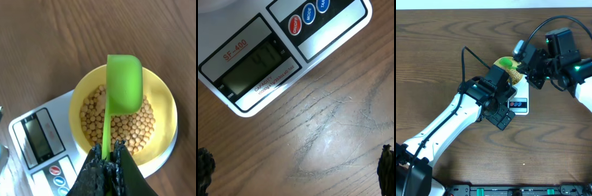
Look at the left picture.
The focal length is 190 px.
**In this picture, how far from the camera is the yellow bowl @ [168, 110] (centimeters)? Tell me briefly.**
Maybe 21.7 cm.

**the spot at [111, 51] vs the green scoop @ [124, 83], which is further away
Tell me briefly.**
The spot at [111, 51], I'd say.

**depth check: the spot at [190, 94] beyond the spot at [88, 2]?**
no

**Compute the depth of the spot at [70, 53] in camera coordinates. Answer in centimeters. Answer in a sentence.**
The depth is 32.5 cm.

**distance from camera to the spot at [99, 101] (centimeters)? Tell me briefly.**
Approximately 24.7 cm.

